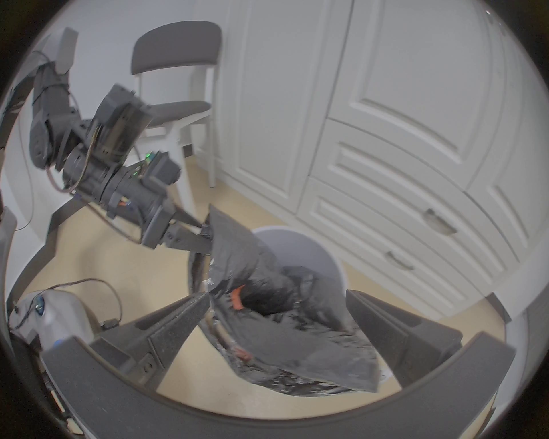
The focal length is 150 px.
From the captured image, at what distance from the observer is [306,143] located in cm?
40.5

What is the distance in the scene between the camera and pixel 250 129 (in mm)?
501

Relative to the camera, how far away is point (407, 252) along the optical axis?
35.4 cm

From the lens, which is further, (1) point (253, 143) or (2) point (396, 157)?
(1) point (253, 143)

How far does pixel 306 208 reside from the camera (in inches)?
21.04

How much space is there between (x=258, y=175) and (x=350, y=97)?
0.43 m

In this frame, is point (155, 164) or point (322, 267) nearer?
point (155, 164)

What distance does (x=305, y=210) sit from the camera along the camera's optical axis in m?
0.54

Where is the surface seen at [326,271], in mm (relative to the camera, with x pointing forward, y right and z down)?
(293, 109, 107)

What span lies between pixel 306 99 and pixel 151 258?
718 mm

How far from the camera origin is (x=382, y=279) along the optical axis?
461 mm

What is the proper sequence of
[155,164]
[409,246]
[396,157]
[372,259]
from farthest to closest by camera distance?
1. [372,259]
2. [409,246]
3. [396,157]
4. [155,164]

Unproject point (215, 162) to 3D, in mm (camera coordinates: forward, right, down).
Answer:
(754, -326, -318)

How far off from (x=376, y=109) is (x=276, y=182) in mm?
401

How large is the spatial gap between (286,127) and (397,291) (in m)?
0.71

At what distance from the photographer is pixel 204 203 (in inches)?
26.67

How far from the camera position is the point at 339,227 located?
0.48 m

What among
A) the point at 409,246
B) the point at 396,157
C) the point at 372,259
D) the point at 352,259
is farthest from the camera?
the point at 352,259

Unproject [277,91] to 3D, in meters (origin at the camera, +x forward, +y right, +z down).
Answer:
(0.362, 0.010, -0.389)

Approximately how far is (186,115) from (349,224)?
0.55 m

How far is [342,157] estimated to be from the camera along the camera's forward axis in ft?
1.19

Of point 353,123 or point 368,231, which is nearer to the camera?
point 353,123

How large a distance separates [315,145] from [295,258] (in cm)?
31.7
